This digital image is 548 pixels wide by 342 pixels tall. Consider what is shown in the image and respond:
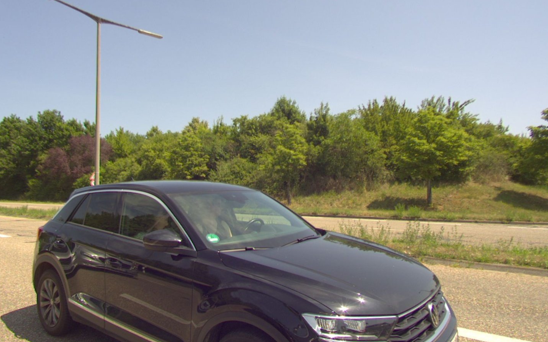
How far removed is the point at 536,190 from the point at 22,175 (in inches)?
2426

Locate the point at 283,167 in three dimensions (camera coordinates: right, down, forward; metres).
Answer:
(0.74, -0.26, 31.45)

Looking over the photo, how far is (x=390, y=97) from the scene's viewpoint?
3394cm

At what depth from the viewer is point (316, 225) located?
3.69 meters

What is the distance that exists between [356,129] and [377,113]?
7.95 feet

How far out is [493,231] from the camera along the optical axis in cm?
1306

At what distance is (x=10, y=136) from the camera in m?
56.3

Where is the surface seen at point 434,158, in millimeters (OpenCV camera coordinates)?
(9819, -751, 24934)

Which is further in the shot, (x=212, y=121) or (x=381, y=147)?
(x=212, y=121)

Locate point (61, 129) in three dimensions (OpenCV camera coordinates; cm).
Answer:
(-2741, -531, 4698)

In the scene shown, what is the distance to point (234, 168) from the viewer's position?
3217cm

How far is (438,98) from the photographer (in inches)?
1525

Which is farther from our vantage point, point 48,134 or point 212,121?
point 48,134

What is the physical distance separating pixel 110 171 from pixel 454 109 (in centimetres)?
3677

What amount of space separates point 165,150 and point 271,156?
1527 centimetres

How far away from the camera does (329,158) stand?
2967 cm

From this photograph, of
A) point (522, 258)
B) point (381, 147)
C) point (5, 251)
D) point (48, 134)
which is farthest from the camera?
point (48, 134)

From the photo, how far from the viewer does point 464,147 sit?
2479 centimetres

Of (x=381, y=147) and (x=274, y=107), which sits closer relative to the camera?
(x=381, y=147)

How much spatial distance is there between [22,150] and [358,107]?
151 ft

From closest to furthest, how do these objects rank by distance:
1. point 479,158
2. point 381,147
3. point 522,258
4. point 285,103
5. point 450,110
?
point 522,258, point 381,147, point 479,158, point 450,110, point 285,103

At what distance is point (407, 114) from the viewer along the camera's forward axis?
3307 cm

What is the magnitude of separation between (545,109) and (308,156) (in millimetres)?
16118
